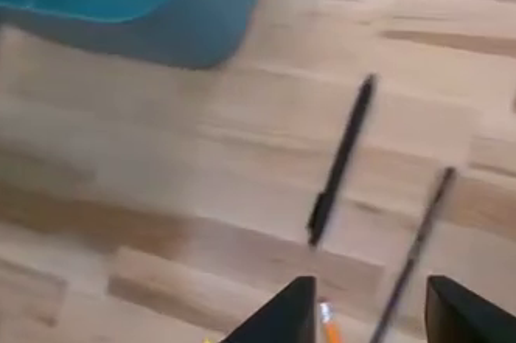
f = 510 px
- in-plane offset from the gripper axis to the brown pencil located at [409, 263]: Right 4.9 centimetres and down 11.5 centimetres.
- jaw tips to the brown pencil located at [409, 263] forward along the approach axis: 24.5 centimetres.
